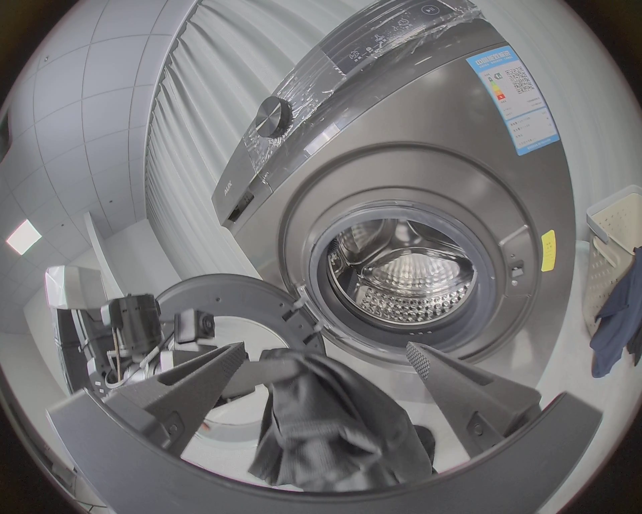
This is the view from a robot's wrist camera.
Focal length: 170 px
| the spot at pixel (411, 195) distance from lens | 188mm. |
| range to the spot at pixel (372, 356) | 389mm. |
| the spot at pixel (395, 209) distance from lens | 200mm. |
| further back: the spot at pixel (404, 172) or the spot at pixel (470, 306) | The spot at pixel (470, 306). |
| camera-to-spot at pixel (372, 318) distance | 416mm. |
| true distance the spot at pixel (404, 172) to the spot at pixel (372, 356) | 406mm. |
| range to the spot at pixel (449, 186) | 159mm. |
